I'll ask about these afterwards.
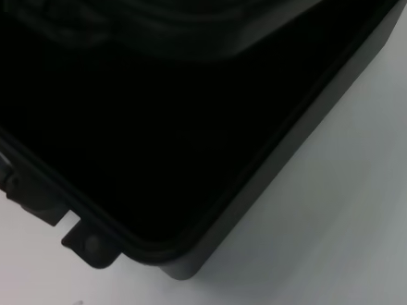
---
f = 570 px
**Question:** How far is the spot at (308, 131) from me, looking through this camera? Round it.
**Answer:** 12 inches

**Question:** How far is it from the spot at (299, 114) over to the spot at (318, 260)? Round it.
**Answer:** 4 inches

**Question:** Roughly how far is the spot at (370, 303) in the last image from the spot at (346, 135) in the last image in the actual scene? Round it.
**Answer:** 4 inches

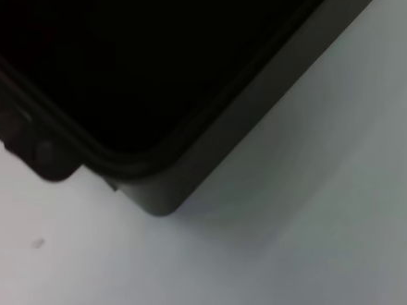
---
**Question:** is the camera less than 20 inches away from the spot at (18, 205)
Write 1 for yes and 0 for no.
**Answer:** 1

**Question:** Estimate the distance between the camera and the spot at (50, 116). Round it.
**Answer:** 6 inches

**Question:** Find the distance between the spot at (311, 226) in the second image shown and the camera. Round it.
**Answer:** 10 inches

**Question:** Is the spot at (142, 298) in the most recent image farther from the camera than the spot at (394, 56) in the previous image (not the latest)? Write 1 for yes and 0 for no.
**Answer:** 0

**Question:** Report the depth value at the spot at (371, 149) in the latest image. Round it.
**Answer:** 10 inches

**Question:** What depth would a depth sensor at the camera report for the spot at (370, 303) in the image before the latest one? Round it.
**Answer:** 12 inches

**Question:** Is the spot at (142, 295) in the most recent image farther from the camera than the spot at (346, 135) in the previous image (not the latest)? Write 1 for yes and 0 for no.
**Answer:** 0

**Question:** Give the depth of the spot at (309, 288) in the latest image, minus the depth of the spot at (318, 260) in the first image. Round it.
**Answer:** -2 inches

